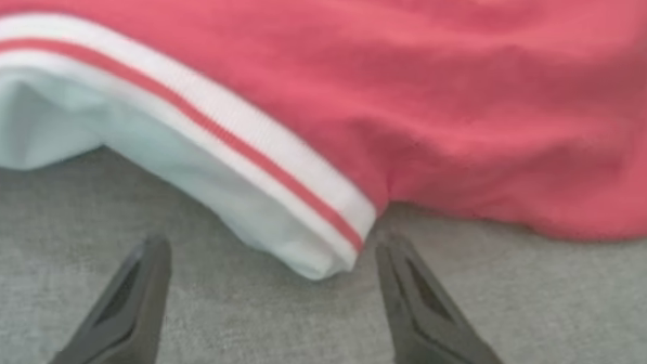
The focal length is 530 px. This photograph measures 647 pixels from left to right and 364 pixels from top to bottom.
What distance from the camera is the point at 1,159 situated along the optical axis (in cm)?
11.5

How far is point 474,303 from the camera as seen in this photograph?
16.3 centimetres

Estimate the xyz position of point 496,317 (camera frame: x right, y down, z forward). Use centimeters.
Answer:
(5.2, 4.1, 16.3)

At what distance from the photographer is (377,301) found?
0.149 meters

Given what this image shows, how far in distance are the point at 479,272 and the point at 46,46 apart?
0.139 m

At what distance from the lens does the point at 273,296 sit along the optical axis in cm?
13.6

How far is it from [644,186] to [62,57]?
0.230 m

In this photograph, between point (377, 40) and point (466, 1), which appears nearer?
point (377, 40)

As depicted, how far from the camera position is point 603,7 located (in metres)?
0.266

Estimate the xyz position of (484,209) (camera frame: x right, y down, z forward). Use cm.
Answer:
(5.4, 0.9, 18.4)

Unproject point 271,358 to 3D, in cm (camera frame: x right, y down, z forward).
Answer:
(-1.2, 4.2, 12.5)

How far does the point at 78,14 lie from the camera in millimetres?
111

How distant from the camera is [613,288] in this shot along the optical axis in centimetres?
19.8

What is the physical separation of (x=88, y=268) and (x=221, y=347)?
1.45 inches

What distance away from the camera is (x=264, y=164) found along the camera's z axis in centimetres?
12.0

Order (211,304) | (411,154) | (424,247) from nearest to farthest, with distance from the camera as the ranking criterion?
(211,304)
(411,154)
(424,247)

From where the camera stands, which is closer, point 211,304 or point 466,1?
point 211,304

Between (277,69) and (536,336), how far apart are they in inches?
4.42

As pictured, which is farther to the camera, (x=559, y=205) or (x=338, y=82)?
(x=559, y=205)

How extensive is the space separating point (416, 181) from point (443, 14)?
79 millimetres

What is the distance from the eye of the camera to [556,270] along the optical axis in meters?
0.191

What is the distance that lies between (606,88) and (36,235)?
0.704 ft

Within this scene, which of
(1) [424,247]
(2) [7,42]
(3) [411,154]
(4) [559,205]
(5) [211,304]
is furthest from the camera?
(4) [559,205]
